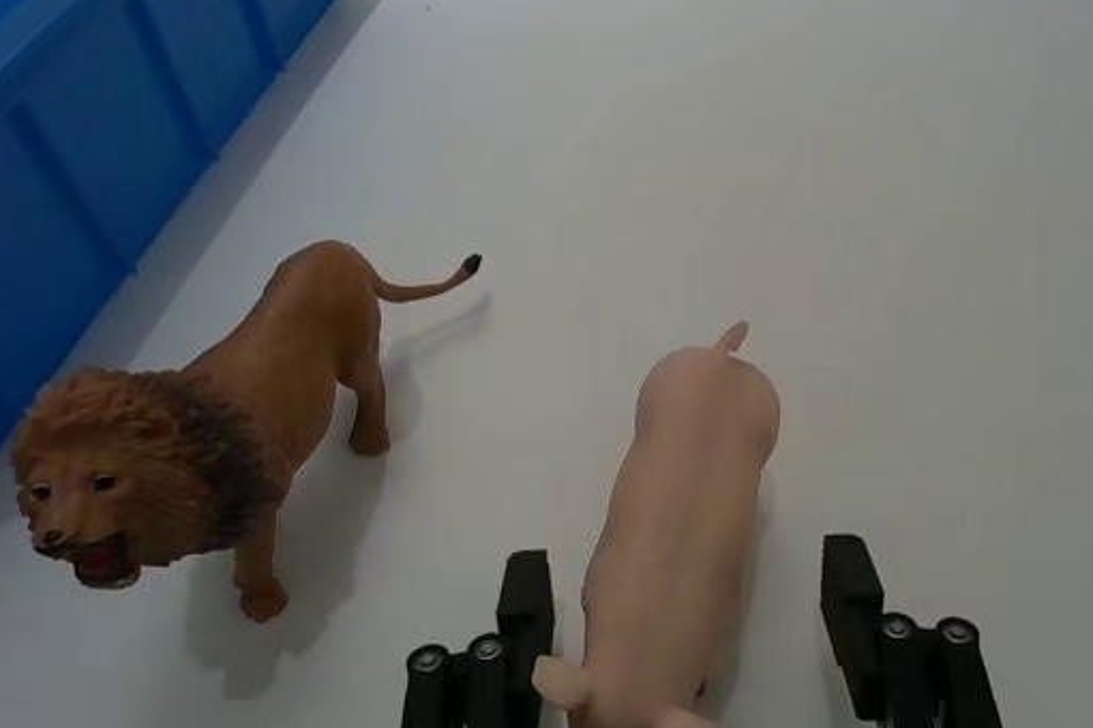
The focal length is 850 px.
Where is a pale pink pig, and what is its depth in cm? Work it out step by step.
Location: (686, 506)
Edge pixels: (603, 529), (748, 568)
Size in pixels = √((748 - 603)² + (568 - 529)²) = 150 px
Real size ≈ 2.9 cm
Depth = focal length · real size / size in pixels = 850 · 2.9 / 150 = 16.4 cm
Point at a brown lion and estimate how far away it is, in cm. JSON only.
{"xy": [215, 433], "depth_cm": 14.0}
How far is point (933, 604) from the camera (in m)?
0.189
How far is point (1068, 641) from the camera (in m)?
0.186
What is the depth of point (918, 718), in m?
0.132
